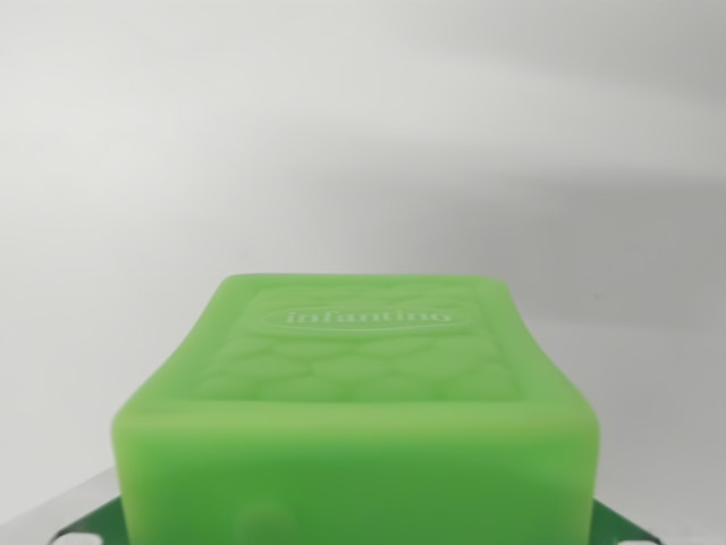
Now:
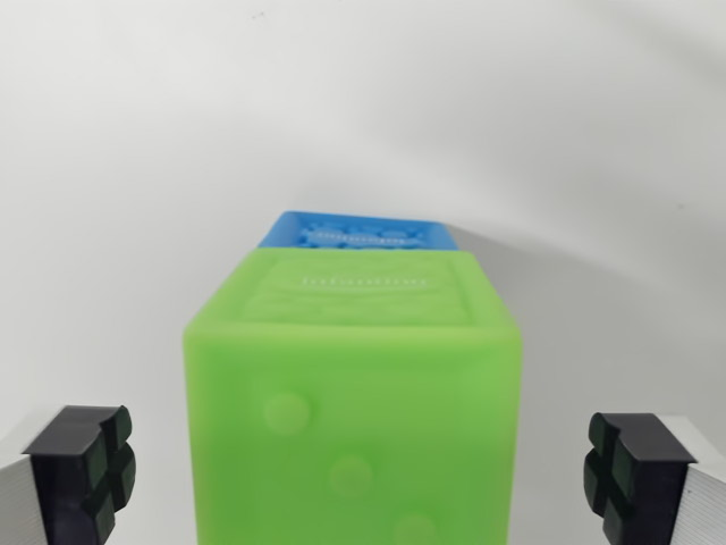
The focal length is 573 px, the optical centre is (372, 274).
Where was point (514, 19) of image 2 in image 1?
[423, 209]
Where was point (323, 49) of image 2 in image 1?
[294, 268]
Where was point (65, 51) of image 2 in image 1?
[119, 321]
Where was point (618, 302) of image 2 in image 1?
[573, 377]
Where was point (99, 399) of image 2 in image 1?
out of view
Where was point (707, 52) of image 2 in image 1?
[577, 187]
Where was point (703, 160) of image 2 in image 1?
[602, 260]
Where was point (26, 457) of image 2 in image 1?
out of view
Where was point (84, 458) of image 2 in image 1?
out of view
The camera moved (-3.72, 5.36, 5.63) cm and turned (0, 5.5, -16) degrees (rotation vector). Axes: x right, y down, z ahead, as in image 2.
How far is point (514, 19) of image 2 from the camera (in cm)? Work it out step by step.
In image 1: (423, 209)
Lens distortion: small
Without the rotation = (423, 209) rotated by (0, -5.5, 16) degrees = (384, 218)
Shift in y = 218 - 19 = 199 px
Pixels from centre = 218 - 274 = -56 px
Depth = (focal length · move down - pixels from centre · move ahead) / shift = (573 · 5.36 - (-56) · 5.63) / 199 = (3071.28 - (-315.28)) / 199 = 3386.56 / 199 = 17.0 cm
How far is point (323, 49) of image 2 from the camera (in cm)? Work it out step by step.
In image 1: (294, 268)
Lens distortion: small
Without the rotation = (294, 268) rotated by (0, -5.5, 16) degrees = (243, 239)
Shift in y = 239 - 49 = 190 px
Pixels from centre = 239 - 274 = -35 px
Depth = (focal length · move down - pixels from centre · move ahead) / shift = (573 · 5.36 - (-35) · 5.63) / 190 = (3071.28 - (-197.05)) / 190 = 3268.33 / 190 = 17.2 cm
